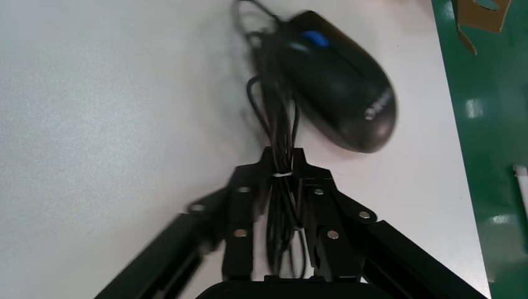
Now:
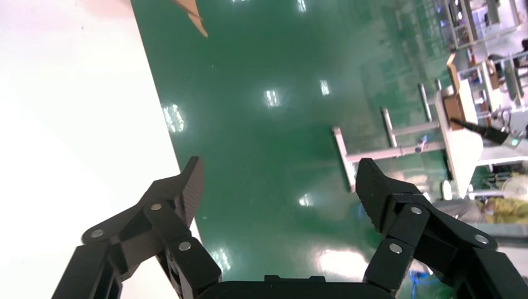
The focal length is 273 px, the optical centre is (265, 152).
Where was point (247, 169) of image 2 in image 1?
hidden
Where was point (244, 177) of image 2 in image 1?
hidden
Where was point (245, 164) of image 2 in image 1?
hidden
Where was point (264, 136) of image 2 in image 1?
hidden
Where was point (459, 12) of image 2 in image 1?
out of view
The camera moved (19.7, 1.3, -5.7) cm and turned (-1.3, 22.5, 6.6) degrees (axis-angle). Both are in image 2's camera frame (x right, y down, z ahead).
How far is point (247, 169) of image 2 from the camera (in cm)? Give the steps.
In image 1: hidden, so can't triangulate
Depth ≈ 124.7 cm
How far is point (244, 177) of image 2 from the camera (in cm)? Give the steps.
In image 1: hidden, so can't triangulate
Depth ≈ 123.2 cm
